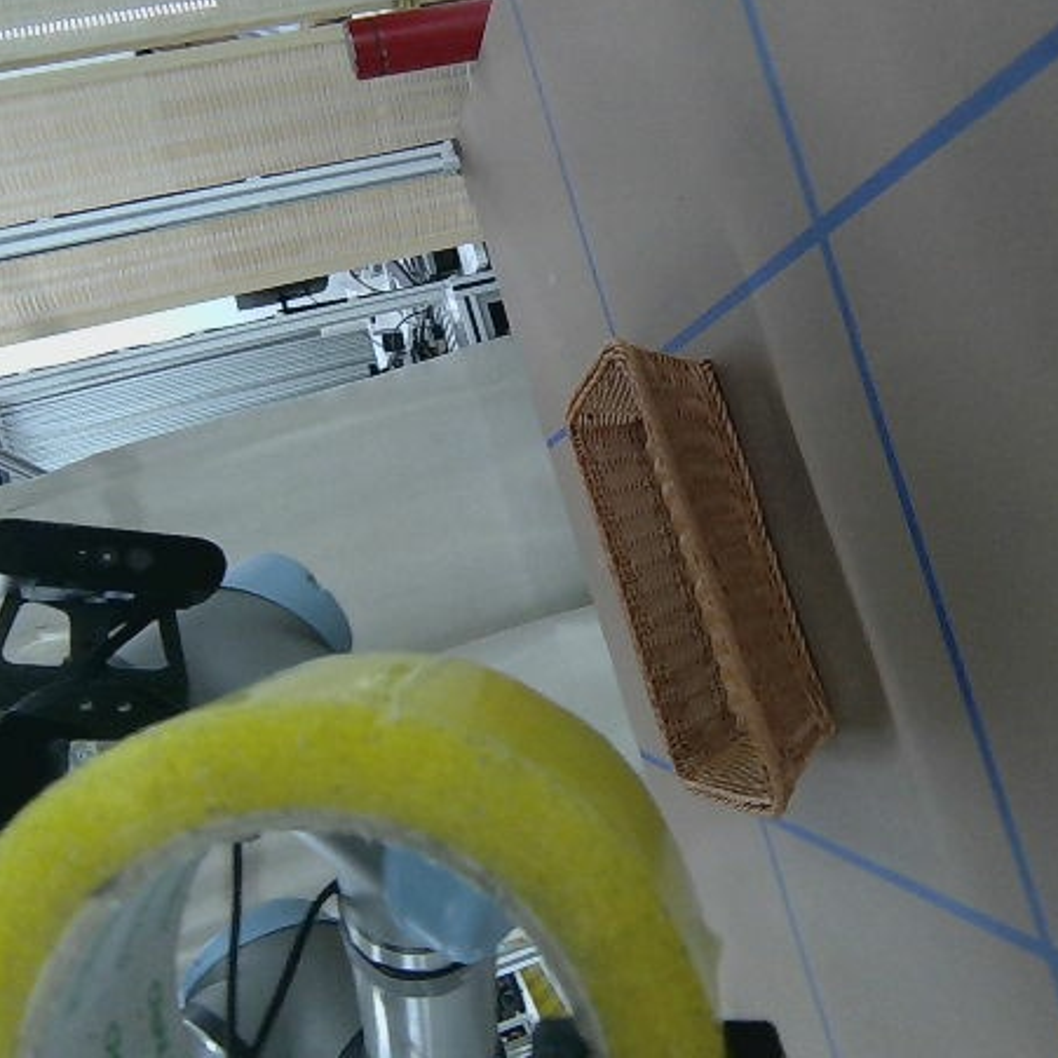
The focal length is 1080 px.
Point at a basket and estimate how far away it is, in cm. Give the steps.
Pixel: (672, 489)
Endpoints: (615, 342), (776, 813)
Apparent size = sqrt((776 - 615)**2 + (813 - 342)**2) = 498 px
Actual size ~ 32.5 cm
Distance = focal length * actual size / apparent size = 1080 * 32.5 / 498 = 70.5 cm
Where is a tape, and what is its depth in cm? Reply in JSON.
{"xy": [444, 758], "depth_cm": 11.6}
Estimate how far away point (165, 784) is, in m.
0.119
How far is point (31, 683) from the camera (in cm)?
39.4
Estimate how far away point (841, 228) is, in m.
0.552
